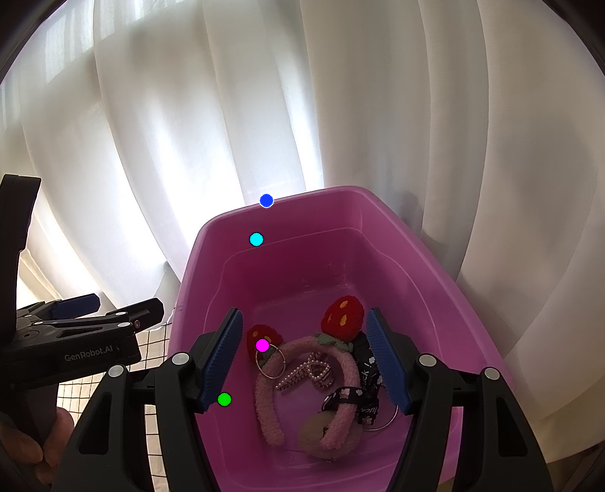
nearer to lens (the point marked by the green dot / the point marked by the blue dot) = the point marked by the green dot
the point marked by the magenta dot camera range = 316 millimeters
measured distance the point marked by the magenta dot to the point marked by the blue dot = 219 millimeters
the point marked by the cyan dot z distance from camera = 350 millimeters
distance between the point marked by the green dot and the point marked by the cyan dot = 228 millimeters
